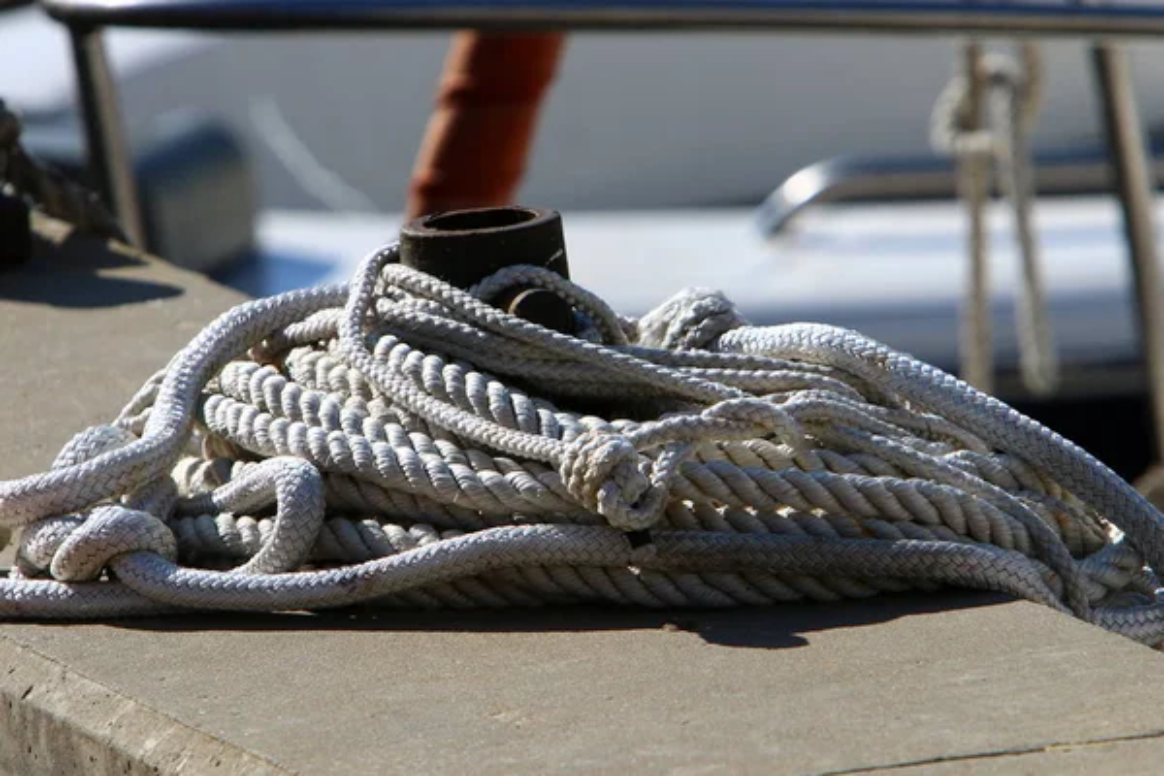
Of the looped rope on boat at (x=1013, y=175) and the chrome railing post at (x=105, y=132), which one is farther from the camera?
(a) the chrome railing post
(b) the looped rope on boat

(b)

I'd like to know the distance between the looped rope on boat at (x=1013, y=175) and the rope knot at (x=109, y=542).
(a) 2.55 meters
(b) 0.83 meters
(c) 1.76 meters
(d) 1.21 meters

(c)

What's the as-the-crow-flies distance from the chrome railing post at (x=105, y=132) to the orange pole at (x=484, y=121)?
(a) 0.37 meters
(b) 0.54 meters

(b)

What distance is the orange pole from the camera at?
(a) 3.14 meters
(b) 5.26 meters

(a)

How wide is the orange pole, for grasping purposes?
(a) 0.06 meters
(b) 0.17 meters
(c) 0.11 meters
(d) 0.04 meters

(c)

how long the looped rope on boat at (x=1013, y=175) is?
(a) 0.80 meters
(b) 0.20 meters
(c) 0.40 meters

(c)

